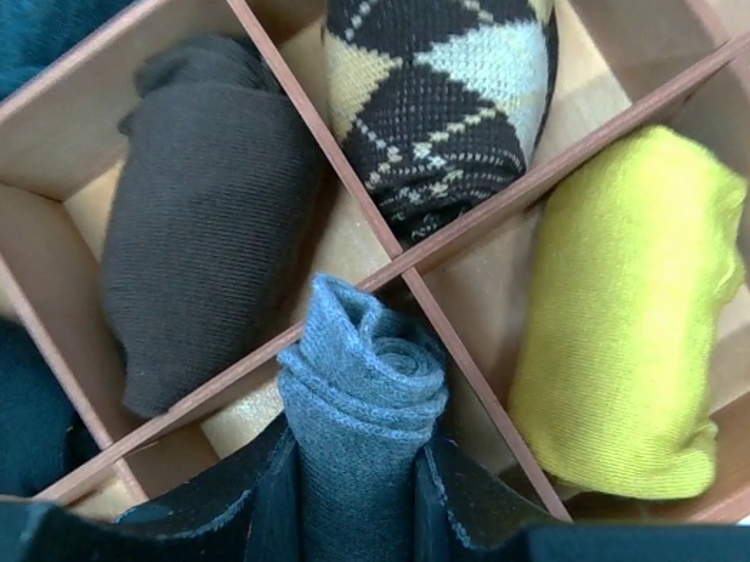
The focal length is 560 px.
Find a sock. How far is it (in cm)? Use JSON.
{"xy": [440, 86], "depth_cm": 11.5}
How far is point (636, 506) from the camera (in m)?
0.138
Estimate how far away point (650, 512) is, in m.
0.133
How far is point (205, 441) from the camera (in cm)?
17.5
